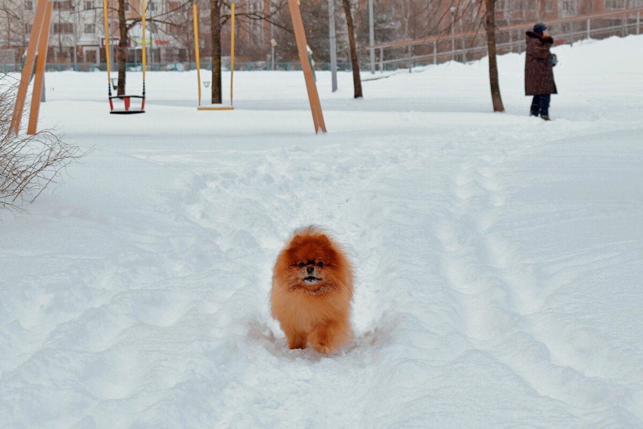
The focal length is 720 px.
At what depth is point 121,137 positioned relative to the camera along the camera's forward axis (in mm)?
13055

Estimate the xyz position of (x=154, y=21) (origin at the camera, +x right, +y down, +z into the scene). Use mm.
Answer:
(-5224, -6026, 22531)

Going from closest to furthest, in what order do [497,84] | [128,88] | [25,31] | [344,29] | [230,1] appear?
[497,84] → [230,1] → [128,88] → [25,31] → [344,29]

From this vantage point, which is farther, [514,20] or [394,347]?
[514,20]

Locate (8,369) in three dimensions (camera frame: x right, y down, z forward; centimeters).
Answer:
(-160, 79, 370)

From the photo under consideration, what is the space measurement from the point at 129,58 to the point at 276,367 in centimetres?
6689

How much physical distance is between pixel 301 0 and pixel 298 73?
776 cm

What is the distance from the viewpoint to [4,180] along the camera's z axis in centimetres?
649

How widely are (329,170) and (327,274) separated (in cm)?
591

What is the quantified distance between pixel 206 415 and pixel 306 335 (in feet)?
3.65

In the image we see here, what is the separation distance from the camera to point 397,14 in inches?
2854

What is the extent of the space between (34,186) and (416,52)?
55.6 metres

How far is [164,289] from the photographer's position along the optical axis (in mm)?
5227

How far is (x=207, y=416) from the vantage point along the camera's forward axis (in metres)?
3.30

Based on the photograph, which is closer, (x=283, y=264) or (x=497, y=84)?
(x=283, y=264)

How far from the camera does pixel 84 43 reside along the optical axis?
71000mm

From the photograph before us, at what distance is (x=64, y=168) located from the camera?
331 inches

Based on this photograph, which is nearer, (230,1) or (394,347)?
(394,347)

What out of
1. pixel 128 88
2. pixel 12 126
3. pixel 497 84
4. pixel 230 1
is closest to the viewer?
pixel 12 126

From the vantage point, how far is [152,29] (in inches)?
1020

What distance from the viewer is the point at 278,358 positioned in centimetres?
416

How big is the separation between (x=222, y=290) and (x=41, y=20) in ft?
27.9

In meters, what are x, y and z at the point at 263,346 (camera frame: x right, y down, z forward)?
(-0.35, 0.79, 4.30)
